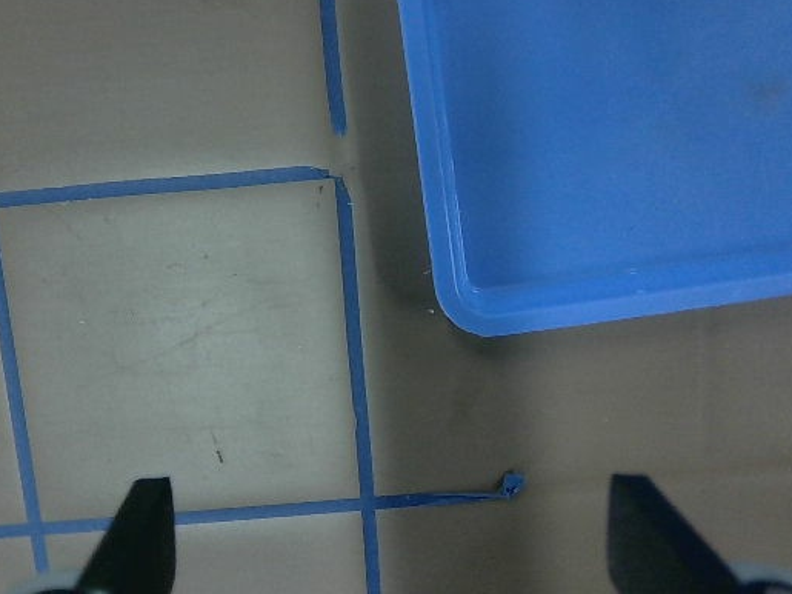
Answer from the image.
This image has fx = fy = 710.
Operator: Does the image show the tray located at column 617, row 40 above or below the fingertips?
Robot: above
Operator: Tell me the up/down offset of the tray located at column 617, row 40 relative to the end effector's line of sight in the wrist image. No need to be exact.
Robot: 14 centimetres up
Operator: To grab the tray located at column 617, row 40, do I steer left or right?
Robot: right
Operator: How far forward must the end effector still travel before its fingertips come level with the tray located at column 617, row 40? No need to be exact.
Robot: 32 centimetres
